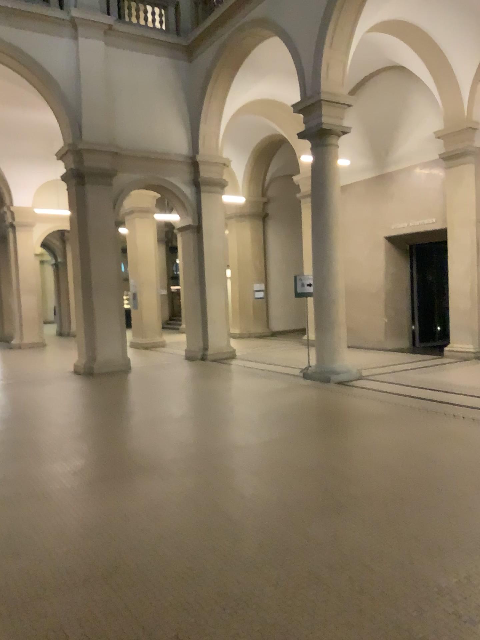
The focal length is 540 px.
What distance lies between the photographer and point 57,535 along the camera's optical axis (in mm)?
3521

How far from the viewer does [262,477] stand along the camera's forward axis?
14.4ft

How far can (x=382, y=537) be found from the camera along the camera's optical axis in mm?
3316

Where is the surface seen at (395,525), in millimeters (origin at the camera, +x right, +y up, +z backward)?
(1014, -1377, -3477)

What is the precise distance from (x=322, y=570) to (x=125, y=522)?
143 centimetres

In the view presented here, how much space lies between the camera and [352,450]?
4941 mm

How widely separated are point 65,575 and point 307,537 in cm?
145

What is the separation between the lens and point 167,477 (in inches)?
177

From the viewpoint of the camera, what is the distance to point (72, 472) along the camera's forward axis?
15.4 ft

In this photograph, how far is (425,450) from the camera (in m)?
4.85

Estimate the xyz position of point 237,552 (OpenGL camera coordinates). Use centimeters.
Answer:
(-1, -143, -319)

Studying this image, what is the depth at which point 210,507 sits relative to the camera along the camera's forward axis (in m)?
3.85

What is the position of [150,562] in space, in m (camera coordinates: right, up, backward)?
(-0.52, -1.45, -3.12)

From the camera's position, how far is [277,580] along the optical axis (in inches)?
114
